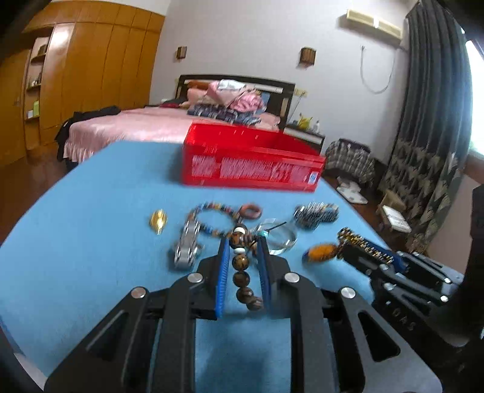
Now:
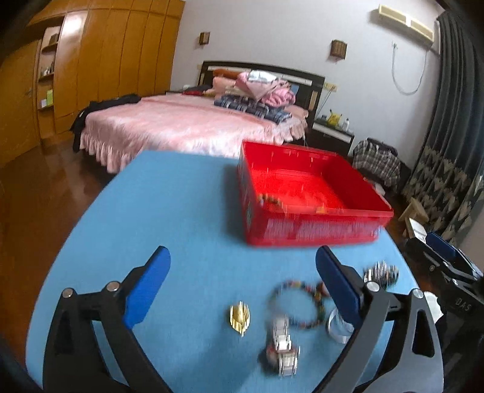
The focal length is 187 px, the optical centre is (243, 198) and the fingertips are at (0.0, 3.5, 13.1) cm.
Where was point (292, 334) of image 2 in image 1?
[201, 237]
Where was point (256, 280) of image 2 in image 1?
[182, 203]
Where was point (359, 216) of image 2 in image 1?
[280, 155]
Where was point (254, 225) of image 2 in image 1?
[185, 166]
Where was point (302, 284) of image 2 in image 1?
[222, 205]
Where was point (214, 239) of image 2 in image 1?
[156, 182]
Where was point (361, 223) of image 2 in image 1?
[287, 165]
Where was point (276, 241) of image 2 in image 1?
[206, 180]
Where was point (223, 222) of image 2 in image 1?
[167, 174]
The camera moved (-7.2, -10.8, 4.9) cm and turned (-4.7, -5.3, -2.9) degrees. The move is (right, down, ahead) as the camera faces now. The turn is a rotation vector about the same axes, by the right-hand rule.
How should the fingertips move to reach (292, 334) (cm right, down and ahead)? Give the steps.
In image 1: (201, 237)
Lens distortion: too large to triangulate
Depth ≈ 14.2 cm
Right of the camera ≈ 4.9 cm
Down from the camera ≈ 13.4 cm
From the fingertips = (right, down, depth) − fingertips = (4.9, 13.4, 14.2) − (0.0, 3.5, 13.1) = (4.9, 9.9, 1.1) cm
Between the fingers? no
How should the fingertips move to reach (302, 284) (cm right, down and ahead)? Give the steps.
In image 1: (222, 205)
Lens distortion: too large to triangulate
Depth ≈ 19.2 cm
Right of the camera ≈ 6.9 cm
Down from the camera ≈ 9.9 cm
From the fingertips = (right, down, depth) − fingertips = (6.9, 9.9, 19.2) − (0.0, 3.5, 13.1) = (6.9, 6.4, 6.1) cm
Between the fingers? no
